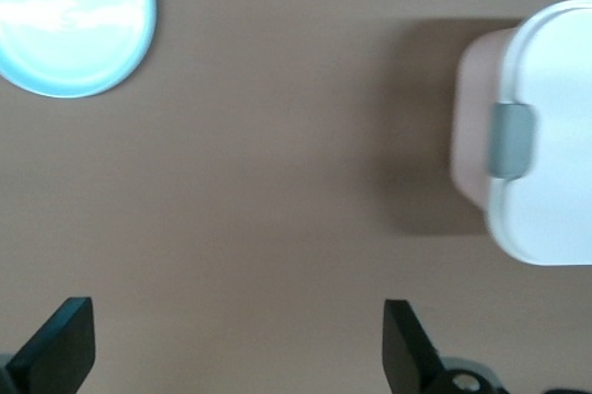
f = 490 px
<question>Measured horizontally, which side edge of the photo is a shorter distance from the box near column 574, row 129: left or right?</question>
<answer>right</answer>
<question>If you kept only the pixel columns with index below width / 2, would the box near column 574, row 129 still be visible?</question>
<answer>no</answer>
<question>Is the right half of the image free of the blue plate near column 58, row 3?</question>
<answer>yes</answer>
